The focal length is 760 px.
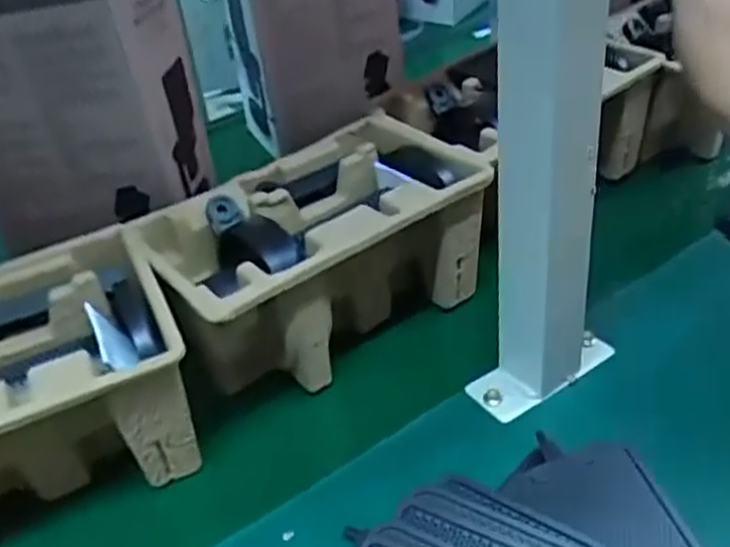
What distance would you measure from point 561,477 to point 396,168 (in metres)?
0.249

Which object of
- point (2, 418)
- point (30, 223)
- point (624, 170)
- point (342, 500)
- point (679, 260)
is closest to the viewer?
point (2, 418)

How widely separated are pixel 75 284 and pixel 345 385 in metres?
0.190

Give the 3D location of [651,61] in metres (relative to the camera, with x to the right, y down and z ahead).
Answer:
(0.233, -0.173, 0.621)

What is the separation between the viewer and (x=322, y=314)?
1.600ft

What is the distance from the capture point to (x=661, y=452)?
0.454 meters

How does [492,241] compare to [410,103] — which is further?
[410,103]

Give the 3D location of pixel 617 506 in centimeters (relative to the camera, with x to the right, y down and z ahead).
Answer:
(13.0, 12.0, 39.1)

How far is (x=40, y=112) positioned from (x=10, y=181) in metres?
0.066

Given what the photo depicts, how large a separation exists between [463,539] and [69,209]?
393 mm

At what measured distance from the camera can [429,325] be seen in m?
0.573

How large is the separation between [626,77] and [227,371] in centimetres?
38.4

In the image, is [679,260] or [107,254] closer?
[107,254]

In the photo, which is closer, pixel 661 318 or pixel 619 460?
pixel 619 460

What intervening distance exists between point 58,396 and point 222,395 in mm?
140

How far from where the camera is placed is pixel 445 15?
1.217 meters

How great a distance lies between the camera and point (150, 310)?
44.4 cm

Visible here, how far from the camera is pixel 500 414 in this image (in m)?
0.473

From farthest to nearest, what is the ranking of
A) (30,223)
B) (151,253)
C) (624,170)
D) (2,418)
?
(624,170)
(30,223)
(151,253)
(2,418)

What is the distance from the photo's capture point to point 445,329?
57.6 centimetres

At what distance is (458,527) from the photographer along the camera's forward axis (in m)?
0.387

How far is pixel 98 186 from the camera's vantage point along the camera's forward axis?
586mm

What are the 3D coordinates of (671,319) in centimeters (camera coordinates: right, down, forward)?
(19.9, 3.0, 49.3)
